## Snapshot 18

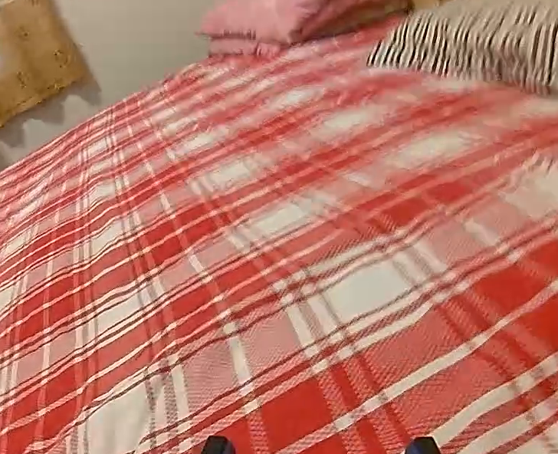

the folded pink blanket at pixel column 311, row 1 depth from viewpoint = 104 cm
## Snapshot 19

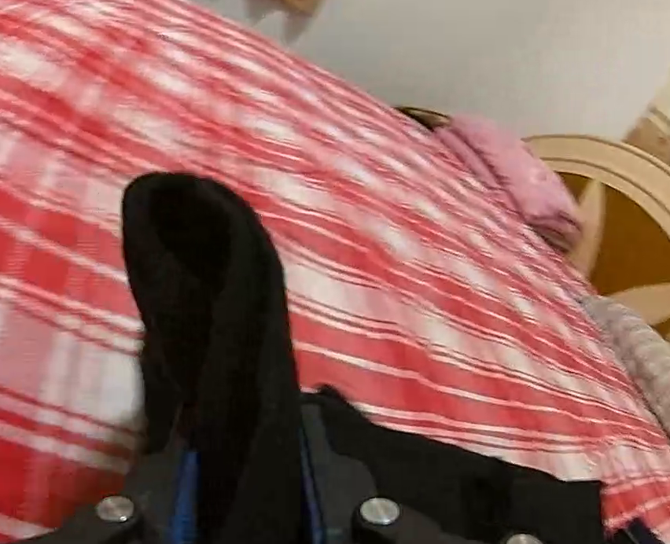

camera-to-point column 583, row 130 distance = 181 cm
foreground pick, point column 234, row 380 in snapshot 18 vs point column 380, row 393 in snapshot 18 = point column 380, row 393 in snapshot 18
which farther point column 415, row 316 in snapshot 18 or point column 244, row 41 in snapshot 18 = point column 244, row 41 in snapshot 18
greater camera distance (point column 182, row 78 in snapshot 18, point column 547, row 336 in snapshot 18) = point column 182, row 78 in snapshot 18
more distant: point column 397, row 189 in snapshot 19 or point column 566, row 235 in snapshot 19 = point column 566, row 235 in snapshot 19
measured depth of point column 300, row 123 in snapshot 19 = 76 cm
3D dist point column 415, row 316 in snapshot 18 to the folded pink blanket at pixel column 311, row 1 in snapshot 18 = 100 cm
